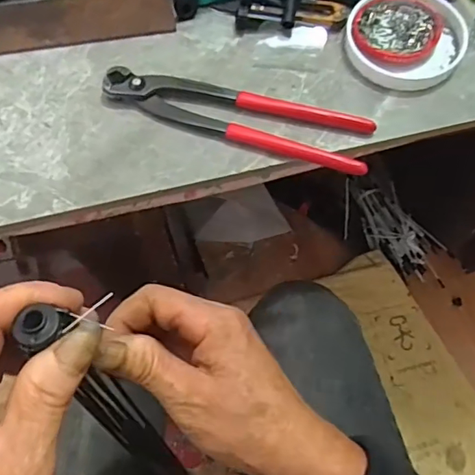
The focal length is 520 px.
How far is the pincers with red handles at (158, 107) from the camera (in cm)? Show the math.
Edge pixels: (105, 76), (369, 134)
True size ≈ 20.0 cm
Size in pixels = √((369 − 105)² + (134 − 76)²) = 270 px
Depth = focal length × true size / size in pixels = 520 × 20.0 / 270 = 38.5 cm
